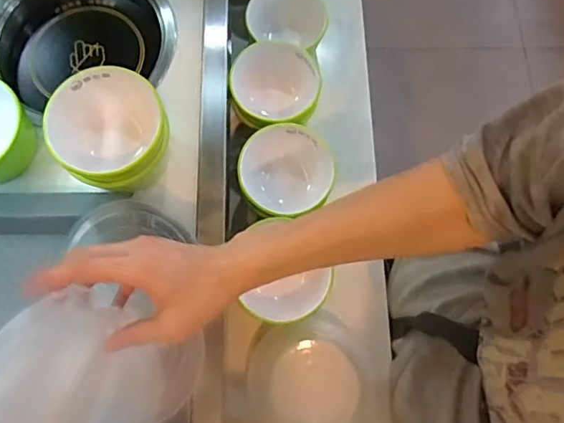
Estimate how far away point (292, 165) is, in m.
0.594
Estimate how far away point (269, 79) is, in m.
0.633
